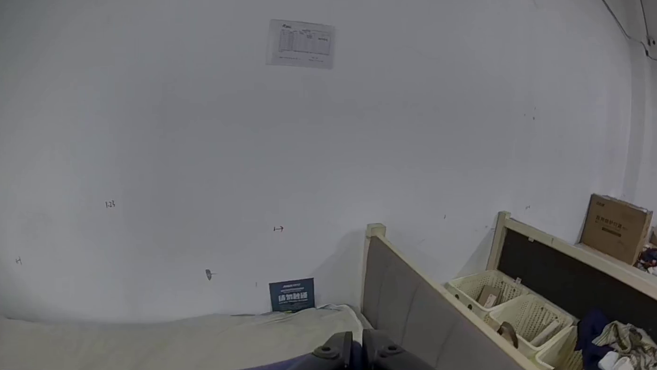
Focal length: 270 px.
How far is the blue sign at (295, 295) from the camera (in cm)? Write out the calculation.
Physical span ~ 17.4 cm
Endpoints: (270, 298), (314, 293)
Span in pixels = sqrt((314 - 270)**2 + (298 - 293)**2) = 44 px
Distance = focal length * physical span / span in pixels = 270 * 17.4 / 44 = 106.8 cm
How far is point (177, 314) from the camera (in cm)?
82.1
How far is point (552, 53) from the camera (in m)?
1.199
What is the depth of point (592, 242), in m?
1.953
